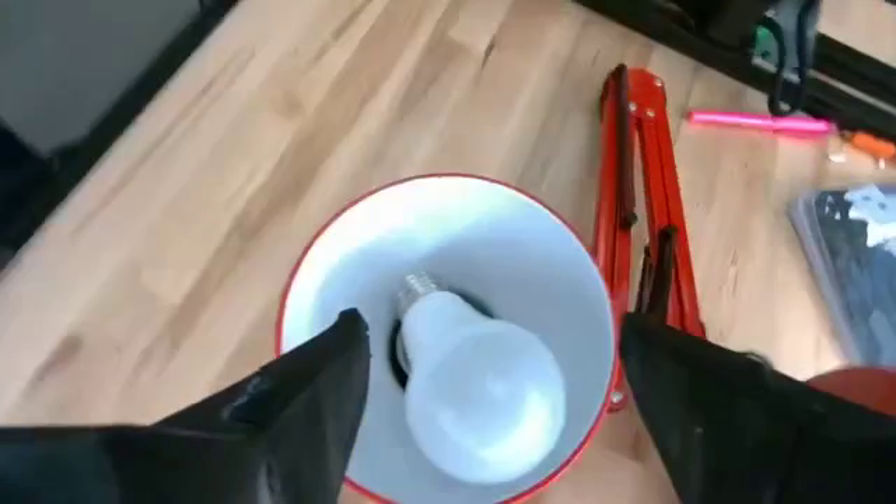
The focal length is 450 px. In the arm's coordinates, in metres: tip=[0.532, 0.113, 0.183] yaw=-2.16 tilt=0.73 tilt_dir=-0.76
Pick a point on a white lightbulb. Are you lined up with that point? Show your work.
White lightbulb: pixel (483, 385)
Where the gripper would land, going straight down: (469, 354)
Offset right in the image: about 0.004 m
Offset up in the image: about -0.009 m
Image right, in the arm's axes = (cos(yaw), sin(yaw)) = (cos(-2.16), sin(-2.16)) = (-0.556, -0.831)
Image up, in the arm's axes = (-sin(yaw), cos(yaw)) = (0.831, -0.556)
Move = offset right * image right + offset up * image up = 0.004 * (-0.556, -0.831) + (-0.009) * (0.831, -0.556) = (-0.010, 0.002) m
New position = tip + move = (0.532, 0.113) + (-0.010, 0.002) = (0.522, 0.115) m
Distance to move = sqrt((-0.010)^2 + 0.002^2) = 0.010 m
Lined up (within 0.02 m)? 0.010 < 0.02, so yes
